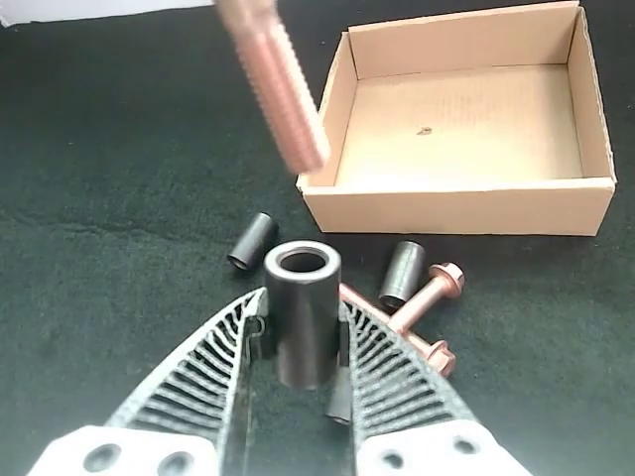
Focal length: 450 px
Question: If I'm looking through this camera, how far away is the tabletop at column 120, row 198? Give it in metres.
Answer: Depth: 0.384 m.

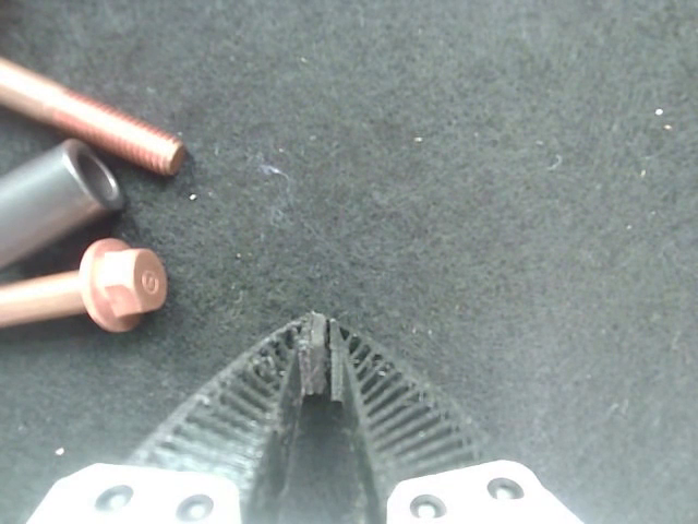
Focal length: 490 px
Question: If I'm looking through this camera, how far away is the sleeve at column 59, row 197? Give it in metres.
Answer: Depth: 0.120 m.

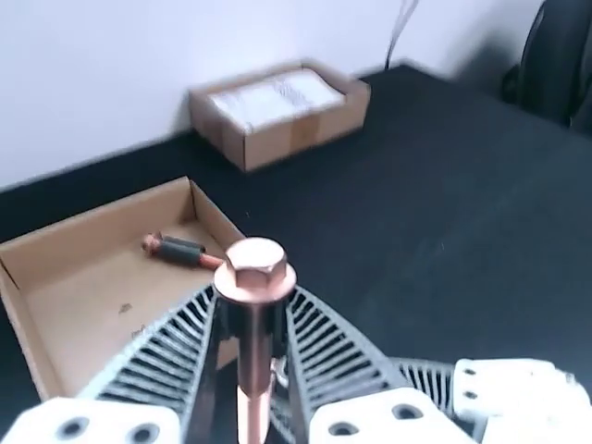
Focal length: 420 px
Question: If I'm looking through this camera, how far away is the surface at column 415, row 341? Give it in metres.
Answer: Depth: 0.330 m.

